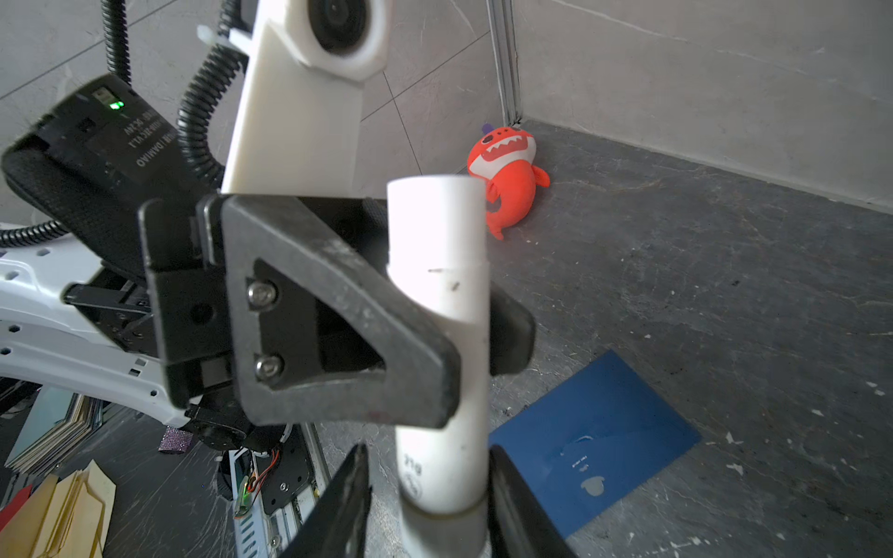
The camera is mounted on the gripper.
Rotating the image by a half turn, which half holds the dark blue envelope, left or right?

Left

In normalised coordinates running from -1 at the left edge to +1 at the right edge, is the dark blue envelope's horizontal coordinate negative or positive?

Positive

